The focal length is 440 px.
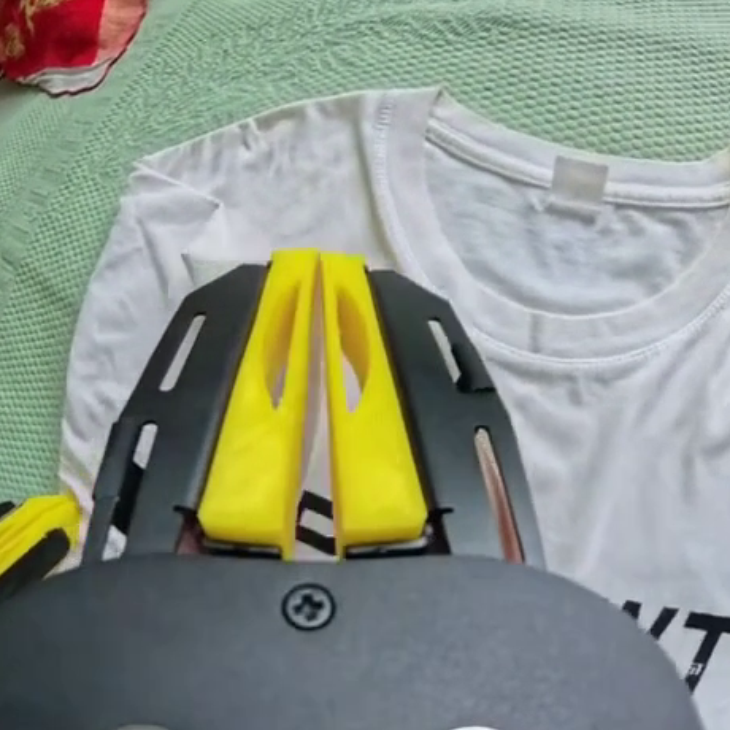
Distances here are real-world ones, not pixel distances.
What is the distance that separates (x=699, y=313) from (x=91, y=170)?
43.7 centimetres

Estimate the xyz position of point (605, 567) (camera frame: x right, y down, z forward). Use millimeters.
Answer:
(110, 97, 183)

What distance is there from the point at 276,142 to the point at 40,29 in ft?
1.357

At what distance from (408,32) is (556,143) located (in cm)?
13.7

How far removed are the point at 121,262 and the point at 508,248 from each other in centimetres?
23.3

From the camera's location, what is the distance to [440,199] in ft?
0.724

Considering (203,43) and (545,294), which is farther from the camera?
(203,43)

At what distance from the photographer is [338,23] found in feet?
0.880

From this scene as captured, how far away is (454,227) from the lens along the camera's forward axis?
217mm

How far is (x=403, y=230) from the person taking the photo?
0.219 m

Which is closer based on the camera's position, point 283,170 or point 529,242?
point 529,242

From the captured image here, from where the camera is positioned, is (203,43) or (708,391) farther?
(203,43)

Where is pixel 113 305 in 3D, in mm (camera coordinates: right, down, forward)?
(-159, -32, 251)

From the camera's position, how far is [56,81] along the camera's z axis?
354mm

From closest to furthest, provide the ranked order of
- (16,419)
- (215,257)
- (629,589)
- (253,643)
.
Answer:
(253,643), (629,589), (215,257), (16,419)

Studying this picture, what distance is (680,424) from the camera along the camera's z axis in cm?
18.3

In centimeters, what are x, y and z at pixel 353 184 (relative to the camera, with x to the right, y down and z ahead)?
(-0.6, -9.8, 23.0)

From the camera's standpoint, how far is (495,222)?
214 mm

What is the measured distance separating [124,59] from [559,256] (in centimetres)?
44.8

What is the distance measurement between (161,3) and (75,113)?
0.553 feet

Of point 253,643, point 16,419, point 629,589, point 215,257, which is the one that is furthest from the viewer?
point 16,419

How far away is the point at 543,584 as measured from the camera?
5.5 cm

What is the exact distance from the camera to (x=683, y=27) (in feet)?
0.669
